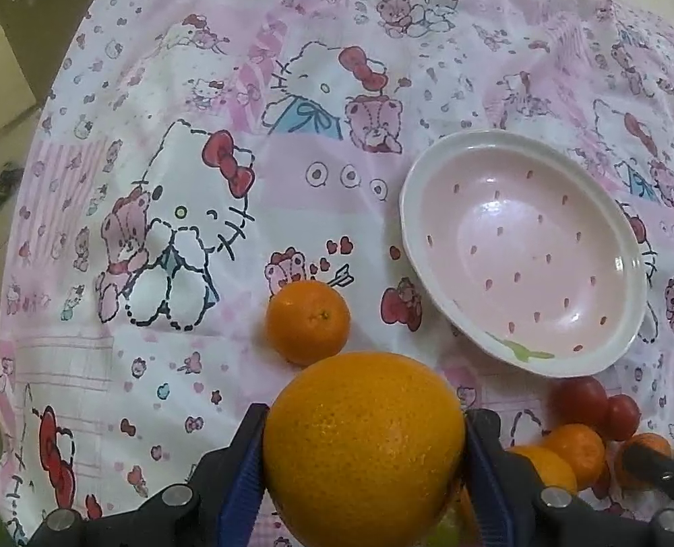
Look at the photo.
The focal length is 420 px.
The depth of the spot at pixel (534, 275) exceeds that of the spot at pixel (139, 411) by 9.4 centimetres.
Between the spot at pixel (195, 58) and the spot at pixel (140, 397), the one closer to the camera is the spot at pixel (140, 397).
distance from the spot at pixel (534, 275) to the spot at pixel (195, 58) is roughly 30.9 centimetres
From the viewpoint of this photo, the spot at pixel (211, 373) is 20.3 centimetres away.
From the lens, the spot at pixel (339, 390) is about 9.4 centimetres away.
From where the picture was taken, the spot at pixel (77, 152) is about 27.4 centimetres away.
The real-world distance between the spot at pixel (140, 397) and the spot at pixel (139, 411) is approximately 0.7 centimetres.
